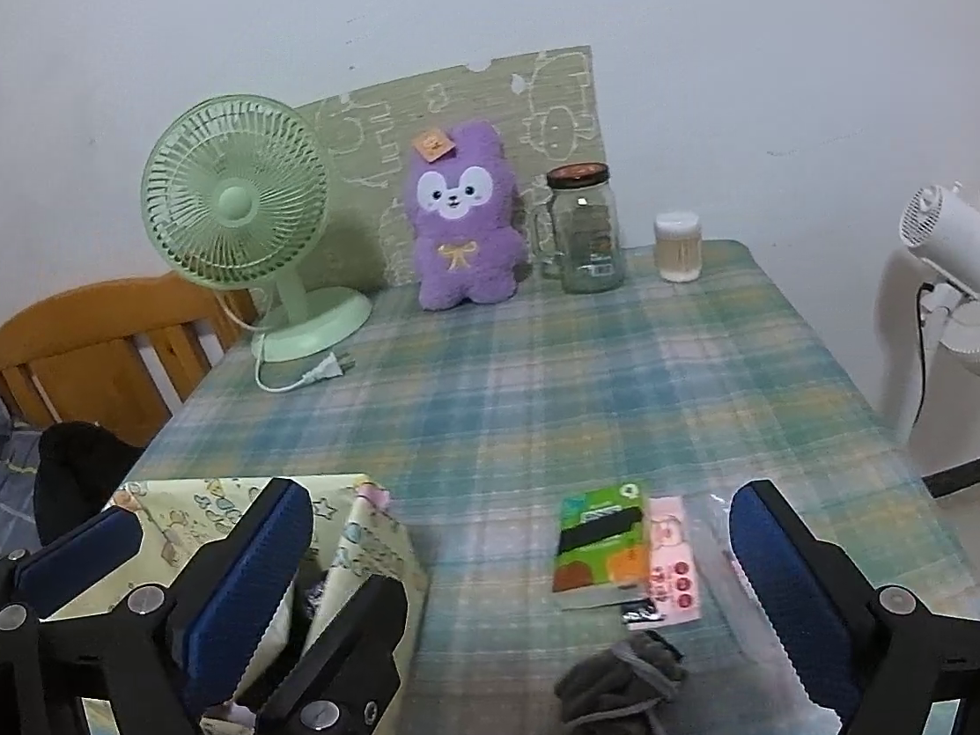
(1) When you look at this picture and think about how far things are from the camera, which would you say is nearer, the green desk fan seen at x=238, y=175 or the purple plush toy seen at x=458, y=195? Answer in JSON.
Solution: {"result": "green desk fan"}
(2) Test: the purple plush toy seen at x=458, y=195 width greater than 60 millimeters? Answer in JSON.
Solution: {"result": true}
